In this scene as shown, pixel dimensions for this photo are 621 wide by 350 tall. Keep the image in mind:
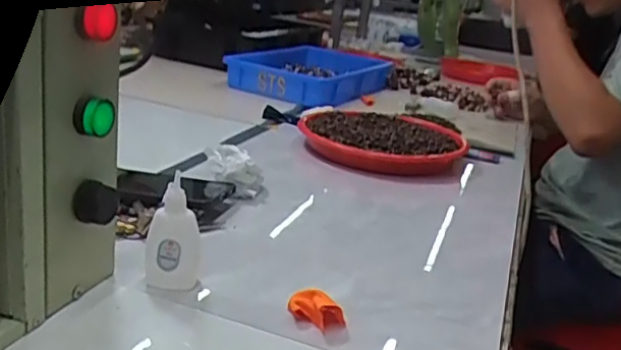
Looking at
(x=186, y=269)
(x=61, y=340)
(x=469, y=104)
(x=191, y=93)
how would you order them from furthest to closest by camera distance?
(x=469, y=104)
(x=191, y=93)
(x=186, y=269)
(x=61, y=340)

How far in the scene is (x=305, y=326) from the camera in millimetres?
470

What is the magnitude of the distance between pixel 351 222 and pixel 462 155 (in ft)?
1.130

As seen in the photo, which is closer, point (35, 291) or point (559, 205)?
point (35, 291)

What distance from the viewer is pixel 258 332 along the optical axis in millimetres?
455

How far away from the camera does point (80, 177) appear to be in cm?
44.9

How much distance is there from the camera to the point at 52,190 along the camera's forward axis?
1.379 ft

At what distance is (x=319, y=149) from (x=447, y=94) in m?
0.710

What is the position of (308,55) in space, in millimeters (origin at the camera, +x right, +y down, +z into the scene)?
(-4, -322, 1641)

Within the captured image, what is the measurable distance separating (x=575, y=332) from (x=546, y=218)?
0.217 m

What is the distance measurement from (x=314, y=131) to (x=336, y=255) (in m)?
0.363

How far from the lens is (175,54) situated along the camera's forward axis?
1.531 m

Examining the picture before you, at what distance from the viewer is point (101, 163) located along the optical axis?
1.521ft

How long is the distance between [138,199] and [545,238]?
0.813 m

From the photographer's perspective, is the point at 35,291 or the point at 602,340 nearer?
the point at 35,291

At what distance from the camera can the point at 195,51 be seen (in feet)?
4.928

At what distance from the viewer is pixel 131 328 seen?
0.444 metres

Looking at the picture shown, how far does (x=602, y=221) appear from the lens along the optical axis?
1099mm

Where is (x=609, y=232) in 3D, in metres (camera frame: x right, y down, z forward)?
(0.534, 0.103, 1.090)

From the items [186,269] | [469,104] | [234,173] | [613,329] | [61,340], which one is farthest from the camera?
[469,104]

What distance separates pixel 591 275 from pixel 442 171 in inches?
15.64

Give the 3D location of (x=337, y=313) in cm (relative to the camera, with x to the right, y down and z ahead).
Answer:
(2.1, 10.9, 47.7)

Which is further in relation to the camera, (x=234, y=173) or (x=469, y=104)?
(x=469, y=104)
